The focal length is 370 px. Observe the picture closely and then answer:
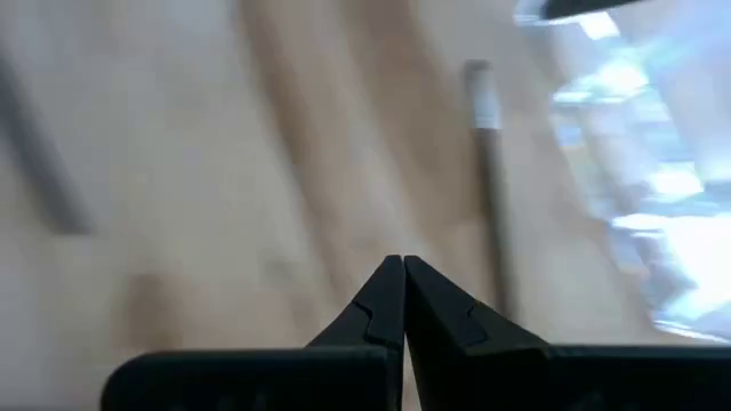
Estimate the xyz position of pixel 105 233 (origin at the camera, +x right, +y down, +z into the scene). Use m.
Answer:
(-0.099, 0.010, 0.136)

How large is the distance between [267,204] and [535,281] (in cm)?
12.4

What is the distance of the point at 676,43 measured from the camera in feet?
0.734

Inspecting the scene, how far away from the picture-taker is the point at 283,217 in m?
0.152

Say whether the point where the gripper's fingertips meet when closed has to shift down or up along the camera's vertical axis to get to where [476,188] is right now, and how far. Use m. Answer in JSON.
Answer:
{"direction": "up", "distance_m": 0.027}

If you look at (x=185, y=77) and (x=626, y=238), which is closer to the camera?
(x=185, y=77)

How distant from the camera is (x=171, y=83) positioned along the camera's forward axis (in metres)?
0.153

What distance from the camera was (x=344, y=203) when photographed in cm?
15.8

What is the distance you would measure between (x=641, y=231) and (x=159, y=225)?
0.225 metres

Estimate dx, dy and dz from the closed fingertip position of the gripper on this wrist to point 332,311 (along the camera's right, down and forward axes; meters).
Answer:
(-0.026, 0.023, 0.039)

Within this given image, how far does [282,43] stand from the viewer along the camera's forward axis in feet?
0.550

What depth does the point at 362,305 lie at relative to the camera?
7.3cm

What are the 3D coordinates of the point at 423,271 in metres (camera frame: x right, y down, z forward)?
(0.013, 0.016, 0.094)

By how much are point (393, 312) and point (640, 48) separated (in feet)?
0.788

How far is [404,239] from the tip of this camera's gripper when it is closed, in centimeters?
5.2

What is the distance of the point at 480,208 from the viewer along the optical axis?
17.2cm

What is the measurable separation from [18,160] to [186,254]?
2.71 inches

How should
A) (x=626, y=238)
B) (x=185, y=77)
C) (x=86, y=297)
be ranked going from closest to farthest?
(x=86, y=297), (x=185, y=77), (x=626, y=238)

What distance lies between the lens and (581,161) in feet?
0.623

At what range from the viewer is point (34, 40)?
0.475ft

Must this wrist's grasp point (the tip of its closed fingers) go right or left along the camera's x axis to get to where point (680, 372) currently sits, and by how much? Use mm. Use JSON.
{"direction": "right", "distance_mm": 19}

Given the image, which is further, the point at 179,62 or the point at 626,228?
the point at 626,228

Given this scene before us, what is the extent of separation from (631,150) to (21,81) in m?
0.281

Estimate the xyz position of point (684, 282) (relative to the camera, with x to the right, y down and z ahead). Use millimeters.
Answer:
(159, 39, 188)

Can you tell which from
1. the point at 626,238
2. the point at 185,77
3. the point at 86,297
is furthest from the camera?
the point at 626,238

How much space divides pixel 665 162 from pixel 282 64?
0.683ft
